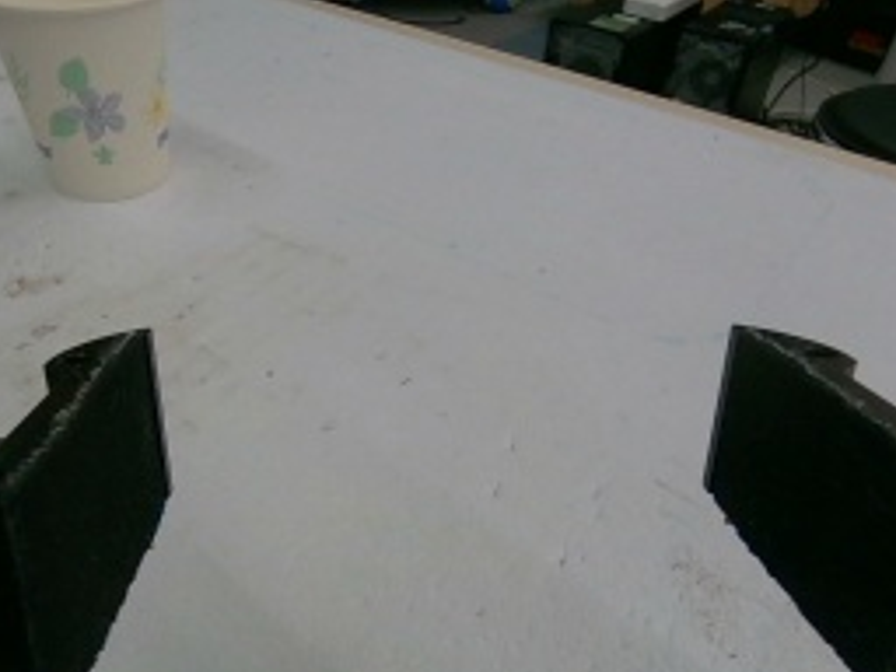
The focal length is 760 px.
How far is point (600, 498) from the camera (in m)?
0.214
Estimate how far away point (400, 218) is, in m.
0.325
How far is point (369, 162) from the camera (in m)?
0.363
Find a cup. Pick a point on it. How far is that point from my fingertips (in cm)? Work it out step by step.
Where the fingertips would meet: pixel (437, 460), depth ≈ 11.2 cm
Cup: pixel (82, 43), depth ≈ 28.2 cm
Ahead = object depth − fingertip depth = 28.2 − 11.2 = 17.0 cm
Right of the fingertips ≈ -11.9 cm
Down from the fingertips ≈ -14.5 cm
Total distance = √(ahead² + right² + down²) = √(17.0² + (-11.9)² + (-14.5)²) = 25.3 cm
